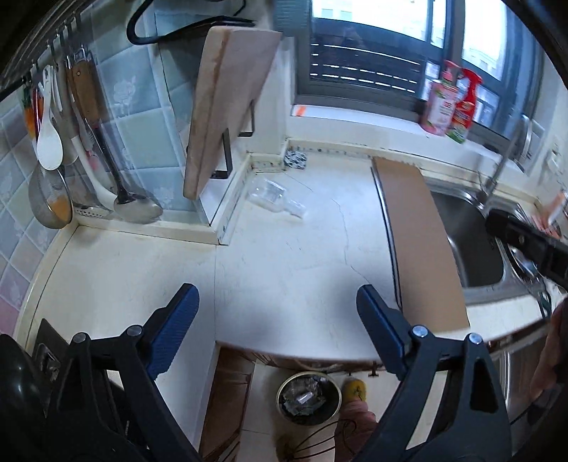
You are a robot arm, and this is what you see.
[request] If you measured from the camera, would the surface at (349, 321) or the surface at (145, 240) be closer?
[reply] Should be the surface at (349, 321).
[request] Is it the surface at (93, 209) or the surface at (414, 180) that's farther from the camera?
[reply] That's the surface at (414, 180).
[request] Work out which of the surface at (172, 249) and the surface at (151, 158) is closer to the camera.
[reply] The surface at (151, 158) is nearer the lens.
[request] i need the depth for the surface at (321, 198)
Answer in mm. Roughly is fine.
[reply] Estimated at 503 millimetres.
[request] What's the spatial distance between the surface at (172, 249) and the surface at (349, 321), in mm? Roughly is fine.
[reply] About 365 millimetres.
